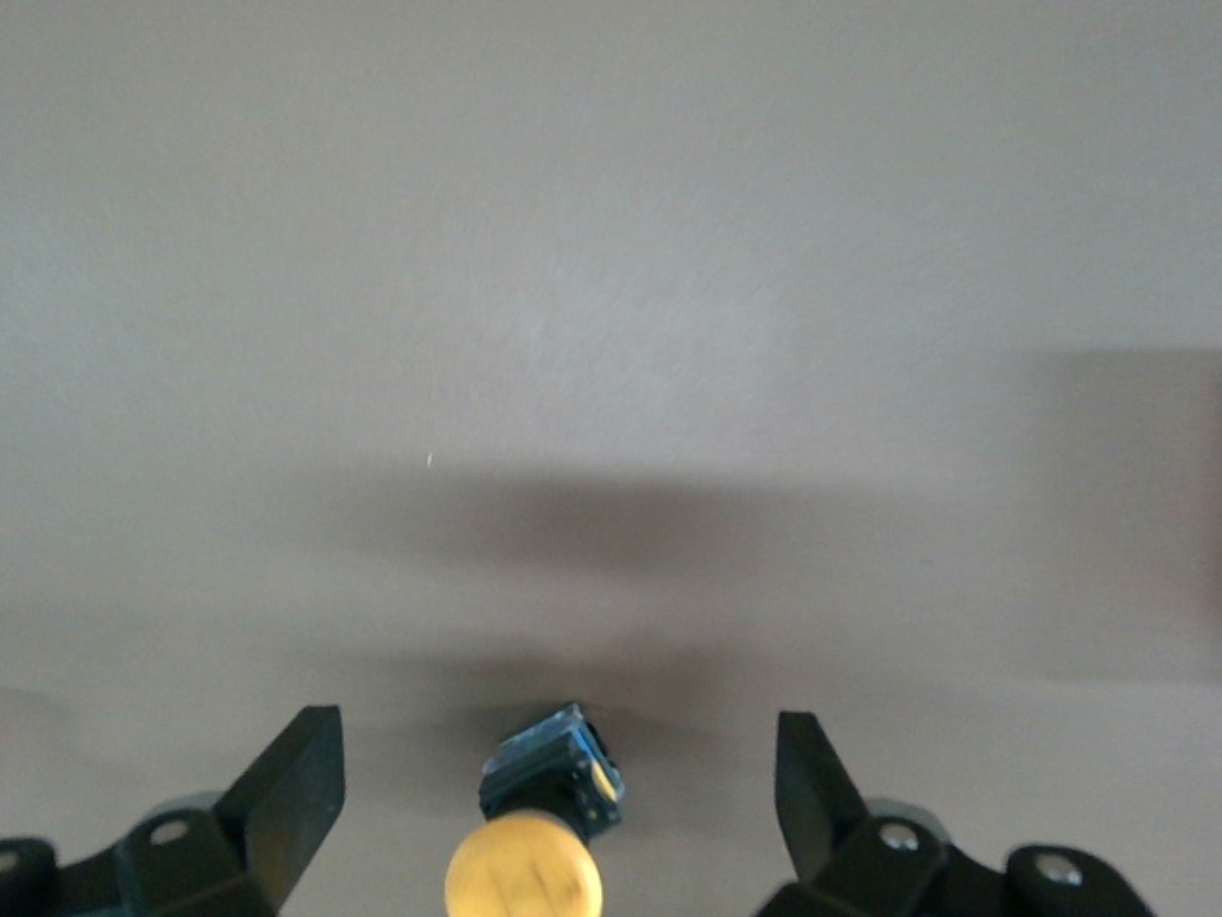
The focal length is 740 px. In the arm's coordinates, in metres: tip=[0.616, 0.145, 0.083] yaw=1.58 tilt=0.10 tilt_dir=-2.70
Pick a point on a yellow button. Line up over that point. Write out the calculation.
Yellow button: at (526, 870)
Going straight down, the gripper lands at: (592, 631)
Offset right in the image ≈ -0.012 m
Offset up in the image ≈ -0.039 m
Image right, in the arm's axes = (cos(yaw), sin(yaw)) = (cos(1.58), sin(1.58)) = (-0.009, 1.000)
Image up, in the arm's axes = (-sin(yaw), cos(yaw)) = (-1.000, -0.009)
Move = offset right × image right + offset up × image up = -0.012 × (-0.009, 1.000) + (-0.039) × (-1.000, -0.009) = (0.039, -0.012) m
Goal = tip + move = (0.616, 0.145) + (0.039, -0.012) = (0.655, 0.133) m
Distance to move = √(0.039² + (-0.012)²) = 0.041 m
Lined up to begin with (within 0.02 m)? 0.041 ≥ 0.02, so no
